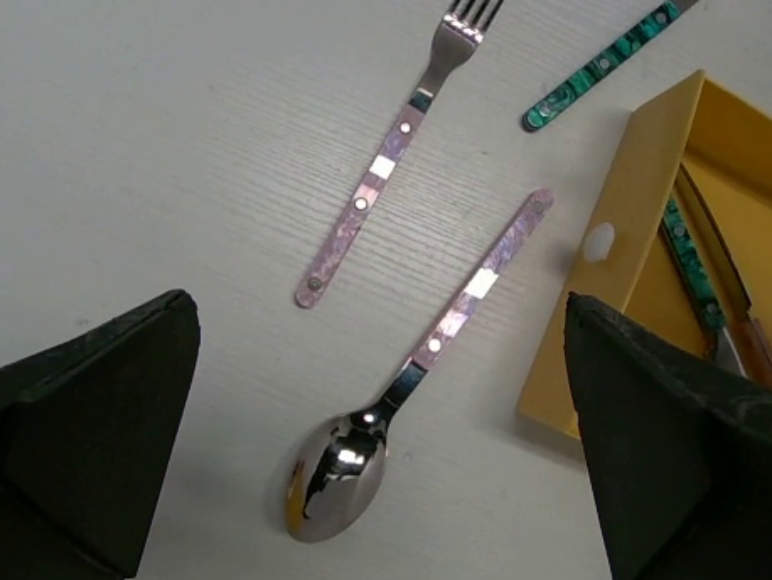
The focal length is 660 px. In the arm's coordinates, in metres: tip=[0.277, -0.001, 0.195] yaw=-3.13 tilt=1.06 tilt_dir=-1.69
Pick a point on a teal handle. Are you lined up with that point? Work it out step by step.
Teal handle: pixel (577, 85)
Spot straight below the gripper: (310, 327)
Error right in the picture ≈ 0.141 m
Error up in the picture ≈ 0.132 m
Picture right, in the arm's axes = (cos(yaw), sin(yaw)) = (cos(-3.13), sin(-3.13)) = (-1.000, -0.012)
Picture up, in the arm's axes = (-sin(yaw), cos(yaw)) = (0.012, -1.000)
Move = error right × picture right + error up × picture up = 0.141 × (-1.000, -0.012) + 0.132 × (0.012, -1.000) = (-0.139, -0.134) m
New position = tip + move = (0.277, -0.001) + (-0.139, -0.134) = (0.138, -0.135) m
Distance to move = √((-0.139)² + (-0.134)²) = 0.193 m
Lined up (within 0.02 m)? 0.193 ≥ 0.02, so no
